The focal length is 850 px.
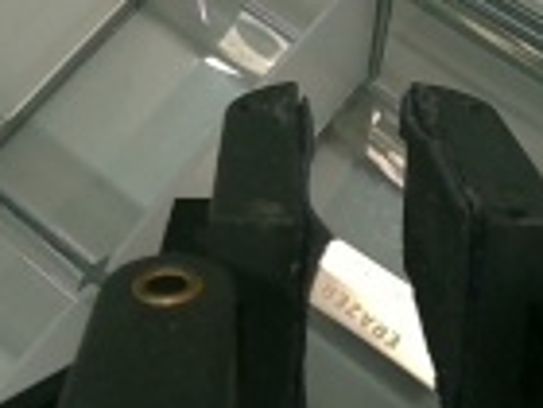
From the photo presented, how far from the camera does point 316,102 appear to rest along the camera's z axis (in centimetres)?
13.9

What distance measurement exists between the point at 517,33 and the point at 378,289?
4.9 centimetres

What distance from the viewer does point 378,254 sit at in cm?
14.8

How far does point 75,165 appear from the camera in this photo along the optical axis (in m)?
0.158

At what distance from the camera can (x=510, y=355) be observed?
75 millimetres

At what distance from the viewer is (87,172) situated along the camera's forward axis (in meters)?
0.157

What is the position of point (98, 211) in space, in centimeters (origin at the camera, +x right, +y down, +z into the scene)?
(-3.1, 0.1, 15.5)

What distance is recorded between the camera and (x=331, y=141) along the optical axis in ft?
0.512

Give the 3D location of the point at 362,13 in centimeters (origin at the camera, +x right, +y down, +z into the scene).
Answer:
(1.4, -3.0, 12.9)

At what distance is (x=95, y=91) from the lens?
162 mm

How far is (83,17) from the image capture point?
0.156m

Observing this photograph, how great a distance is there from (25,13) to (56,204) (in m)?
0.035

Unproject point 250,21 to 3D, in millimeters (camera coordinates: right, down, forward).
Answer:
(-4, -37, 166)

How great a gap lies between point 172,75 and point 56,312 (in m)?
0.049

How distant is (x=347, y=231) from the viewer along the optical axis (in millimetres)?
150

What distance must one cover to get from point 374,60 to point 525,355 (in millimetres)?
84

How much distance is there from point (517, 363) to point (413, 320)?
70mm
